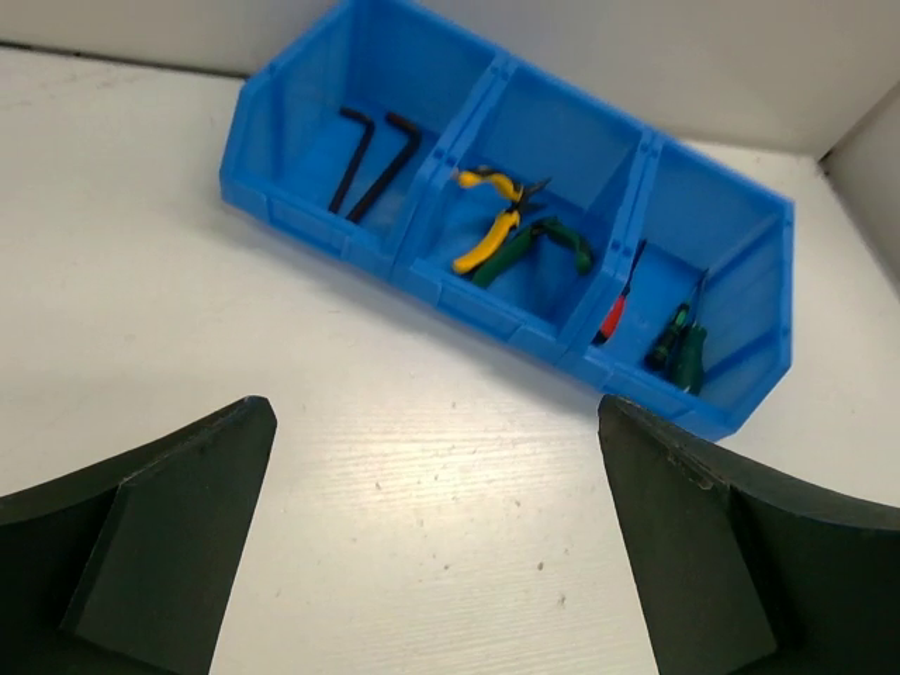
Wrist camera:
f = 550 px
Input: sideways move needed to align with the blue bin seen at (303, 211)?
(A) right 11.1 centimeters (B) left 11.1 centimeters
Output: B
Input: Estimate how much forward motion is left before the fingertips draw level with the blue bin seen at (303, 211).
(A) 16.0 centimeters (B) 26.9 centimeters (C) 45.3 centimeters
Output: B
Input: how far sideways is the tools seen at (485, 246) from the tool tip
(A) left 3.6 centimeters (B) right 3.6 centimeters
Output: B
